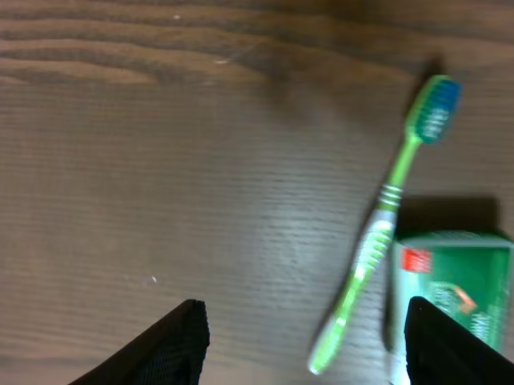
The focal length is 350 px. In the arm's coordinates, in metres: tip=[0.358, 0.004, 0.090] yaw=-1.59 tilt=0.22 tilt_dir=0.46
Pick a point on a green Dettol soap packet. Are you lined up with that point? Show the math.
Green Dettol soap packet: at (455, 267)
Going straight down, the gripper lands at: (313, 208)
Error right in the picture ≈ 0.068 m
Error up in the picture ≈ -0.019 m
Picture right, in the arm's axes = (cos(yaw), sin(yaw)) = (cos(-1.59), sin(-1.59)) = (-0.019, -1.000)
Picture up, in the arm's axes = (-sin(yaw), cos(yaw)) = (1.000, -0.019)
Move = error right × picture right + error up × picture up = 0.068 × (-0.019, -1.000) + (-0.019) × (1.000, -0.019) = (-0.020, -0.068) m
New position = tip + move = (0.358, 0.004) + (-0.020, -0.068) = (0.338, -0.064) m
Length of the move = √((-0.020)² + (-0.068)²) = 0.071 m
Lined up (within 0.02 m)? 0.071 ≥ 0.02, so no
